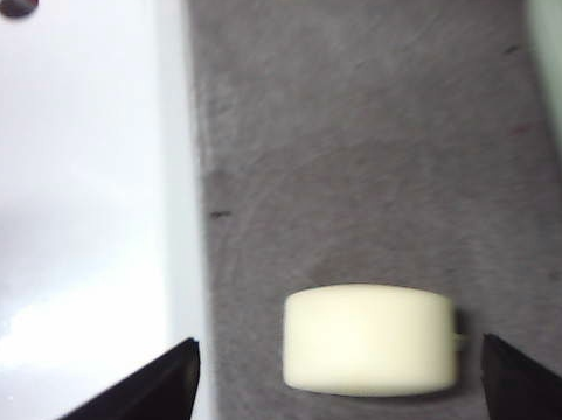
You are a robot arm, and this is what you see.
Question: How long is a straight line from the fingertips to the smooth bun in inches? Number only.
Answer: 1.9

